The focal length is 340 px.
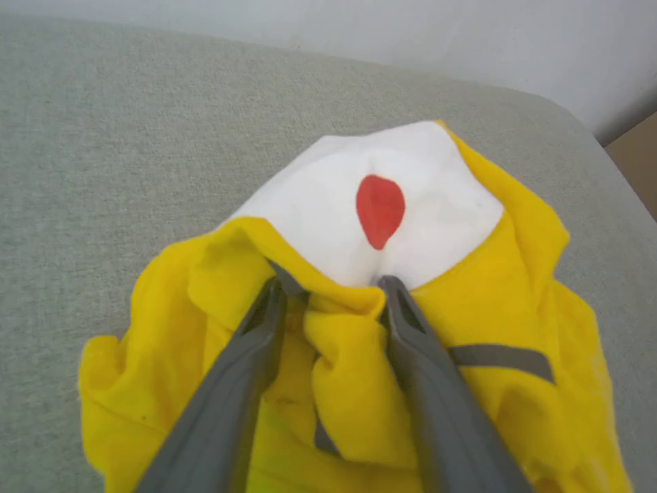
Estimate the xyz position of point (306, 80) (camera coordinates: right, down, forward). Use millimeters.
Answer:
(-17, -129, 261)

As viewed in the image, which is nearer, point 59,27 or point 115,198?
point 115,198

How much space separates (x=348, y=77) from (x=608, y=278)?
0.959 ft

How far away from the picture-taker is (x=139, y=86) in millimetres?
201

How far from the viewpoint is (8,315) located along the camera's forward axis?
127 mm

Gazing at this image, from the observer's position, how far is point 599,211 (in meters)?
0.338

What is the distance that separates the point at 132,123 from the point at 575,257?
34.2 cm

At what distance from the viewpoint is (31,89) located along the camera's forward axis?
0.575 feet

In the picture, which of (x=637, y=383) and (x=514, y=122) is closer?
(x=637, y=383)

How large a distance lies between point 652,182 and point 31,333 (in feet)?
3.582

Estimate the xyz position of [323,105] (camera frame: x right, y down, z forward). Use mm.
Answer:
(-4, -105, 250)

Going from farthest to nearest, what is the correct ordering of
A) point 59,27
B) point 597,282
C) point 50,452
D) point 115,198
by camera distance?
1. point 597,282
2. point 59,27
3. point 115,198
4. point 50,452

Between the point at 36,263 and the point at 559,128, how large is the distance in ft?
1.688

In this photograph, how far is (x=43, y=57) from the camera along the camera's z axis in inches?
7.47

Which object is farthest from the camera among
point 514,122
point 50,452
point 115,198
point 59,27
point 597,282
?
point 514,122

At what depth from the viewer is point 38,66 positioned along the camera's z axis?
0.607 ft

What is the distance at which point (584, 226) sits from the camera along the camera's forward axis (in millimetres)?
311

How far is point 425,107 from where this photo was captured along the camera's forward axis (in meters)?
0.308

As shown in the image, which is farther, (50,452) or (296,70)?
(296,70)

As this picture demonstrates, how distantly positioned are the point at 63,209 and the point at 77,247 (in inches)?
0.79

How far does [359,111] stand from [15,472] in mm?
269

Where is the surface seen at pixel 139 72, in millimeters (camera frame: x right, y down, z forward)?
(-116, -107, 208)

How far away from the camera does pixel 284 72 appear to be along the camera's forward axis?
25.7 cm
